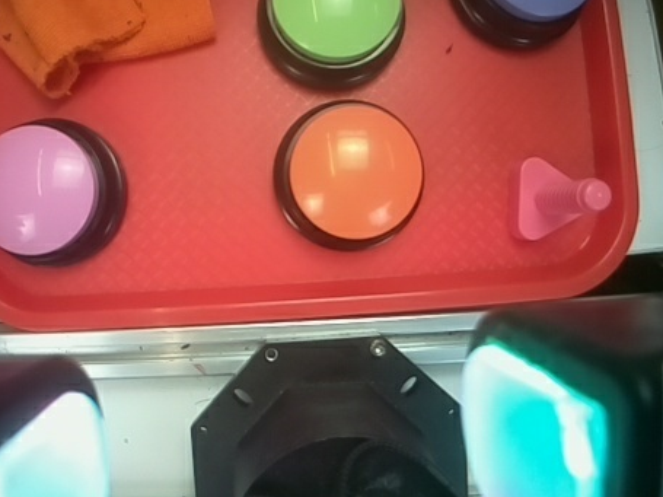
> Please verify whether the lens is less than 5 in from the spot at x=38, y=220.
1) Yes 2) No
2)
> Depth reading at the spot at x=257, y=48?
1) 7.0 in 2) 10.9 in
2)
> Can you tell how far the spot at x=503, y=171 is from the camera?
1) 11.6 in 2) 20.2 in 3) 6.7 in 4) 3.8 in
1)
> Is the spot at x=408, y=172 less than 6 in out from the lens?
1) Yes 2) No
2)
> What's the distance to the spot at x=159, y=105 from the camera position?
1) 18.6 in 2) 10.7 in 3) 3.5 in 4) 6.1 in
2)
> Is the spot at x=222, y=382 at less than 20 in from the camera?
1) Yes 2) No
1)
> Length of the straight line joining the spot at x=276, y=18 and the spot at x=38, y=220?
1) 31.3 in 2) 6.7 in 3) 3.1 in 4) 14.4 in
2)
> Depth estimate for the spot at x=276, y=18, please.
1) 27.3 in 2) 9.9 in 3) 16.4 in
2)
